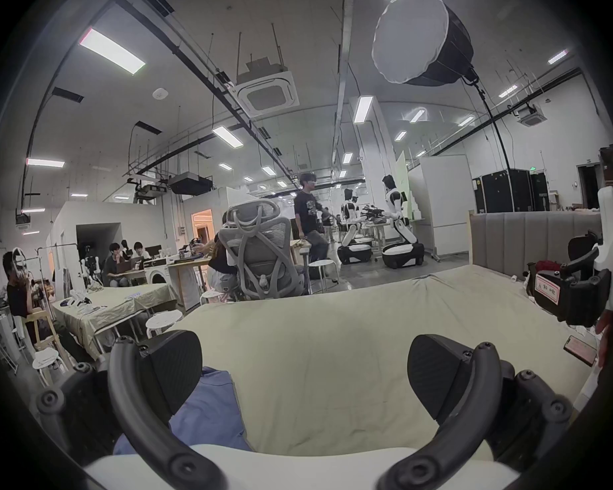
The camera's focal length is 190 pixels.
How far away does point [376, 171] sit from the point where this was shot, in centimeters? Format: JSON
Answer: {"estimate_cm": 547.3}
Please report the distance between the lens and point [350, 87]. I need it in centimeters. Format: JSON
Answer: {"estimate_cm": 421.8}
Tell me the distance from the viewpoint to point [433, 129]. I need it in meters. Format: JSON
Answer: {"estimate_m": 5.609}
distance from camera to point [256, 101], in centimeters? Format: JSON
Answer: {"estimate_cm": 257.9}
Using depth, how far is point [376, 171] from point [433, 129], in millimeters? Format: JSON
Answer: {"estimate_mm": 3807}
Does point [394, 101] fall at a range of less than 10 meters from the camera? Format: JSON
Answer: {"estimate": true}
